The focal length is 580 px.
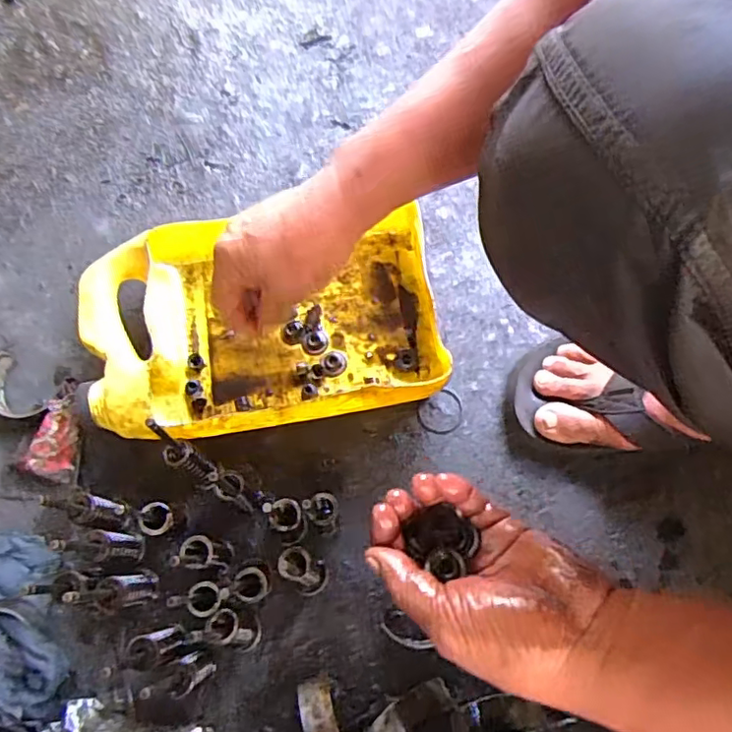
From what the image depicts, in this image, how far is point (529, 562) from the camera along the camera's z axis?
0.954 ft

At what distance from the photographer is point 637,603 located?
0.844ft

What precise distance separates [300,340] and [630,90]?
1.288ft

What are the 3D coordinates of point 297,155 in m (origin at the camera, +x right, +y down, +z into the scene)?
(-0.070, -0.217, 0.597)

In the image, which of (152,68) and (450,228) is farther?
(152,68)

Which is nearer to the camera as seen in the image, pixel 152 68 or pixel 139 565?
pixel 139 565

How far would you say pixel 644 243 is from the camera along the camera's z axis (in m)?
0.15

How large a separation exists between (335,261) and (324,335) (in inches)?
6.55

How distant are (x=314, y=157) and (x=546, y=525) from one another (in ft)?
1.37

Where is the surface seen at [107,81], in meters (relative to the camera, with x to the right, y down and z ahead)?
(-0.275, -0.304, 0.618)

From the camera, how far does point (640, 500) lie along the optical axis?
46.6 cm

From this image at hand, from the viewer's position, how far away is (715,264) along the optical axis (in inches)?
5.67

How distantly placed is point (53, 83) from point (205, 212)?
230 millimetres

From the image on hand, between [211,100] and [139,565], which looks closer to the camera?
[139,565]

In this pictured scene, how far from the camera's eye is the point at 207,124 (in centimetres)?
60.4

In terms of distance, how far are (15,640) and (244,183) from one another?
43.6 cm

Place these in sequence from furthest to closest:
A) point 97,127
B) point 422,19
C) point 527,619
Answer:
point 422,19 → point 97,127 → point 527,619

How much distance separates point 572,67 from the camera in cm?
16.0

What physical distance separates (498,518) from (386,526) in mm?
62

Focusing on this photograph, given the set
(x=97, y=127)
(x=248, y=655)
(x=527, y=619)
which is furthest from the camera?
(x=97, y=127)

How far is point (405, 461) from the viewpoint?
48.4 centimetres

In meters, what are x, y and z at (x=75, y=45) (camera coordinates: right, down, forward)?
(-0.319, -0.351, 0.635)

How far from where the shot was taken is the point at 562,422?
1.524ft
